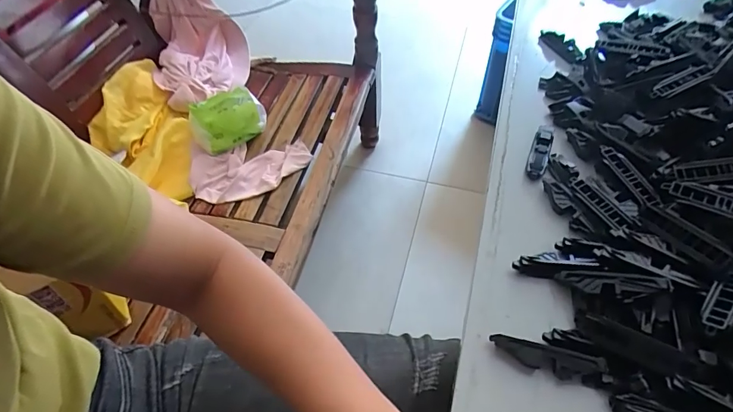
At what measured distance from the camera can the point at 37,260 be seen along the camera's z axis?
0.776ft

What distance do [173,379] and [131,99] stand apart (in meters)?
0.696

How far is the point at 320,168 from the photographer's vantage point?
84.1 centimetres

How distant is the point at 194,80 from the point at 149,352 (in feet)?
2.401

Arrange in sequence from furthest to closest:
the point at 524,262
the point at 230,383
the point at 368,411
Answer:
the point at 230,383
the point at 524,262
the point at 368,411

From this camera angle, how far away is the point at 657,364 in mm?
301

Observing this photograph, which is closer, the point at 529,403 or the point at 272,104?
the point at 529,403

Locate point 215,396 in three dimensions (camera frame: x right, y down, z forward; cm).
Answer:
(-14.7, 18.5, 42.4)

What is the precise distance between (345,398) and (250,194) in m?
0.585

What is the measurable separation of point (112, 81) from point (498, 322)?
93.0cm

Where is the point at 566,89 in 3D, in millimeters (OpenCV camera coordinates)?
(233, -136, 510)

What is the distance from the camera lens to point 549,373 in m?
0.333

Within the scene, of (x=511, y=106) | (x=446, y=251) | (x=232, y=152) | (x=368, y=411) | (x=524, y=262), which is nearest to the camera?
(x=368, y=411)

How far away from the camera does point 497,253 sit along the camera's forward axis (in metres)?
0.402

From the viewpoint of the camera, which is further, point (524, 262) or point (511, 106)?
point (511, 106)

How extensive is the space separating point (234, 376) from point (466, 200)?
0.693 meters

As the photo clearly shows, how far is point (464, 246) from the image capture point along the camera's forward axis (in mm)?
962

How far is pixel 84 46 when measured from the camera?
3.440 feet

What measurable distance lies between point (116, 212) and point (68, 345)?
7.66 inches

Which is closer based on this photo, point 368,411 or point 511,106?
point 368,411

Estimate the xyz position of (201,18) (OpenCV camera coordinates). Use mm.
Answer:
(-428, -485, 1135)

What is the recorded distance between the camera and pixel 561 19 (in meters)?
0.636

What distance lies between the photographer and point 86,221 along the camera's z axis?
9.50 inches
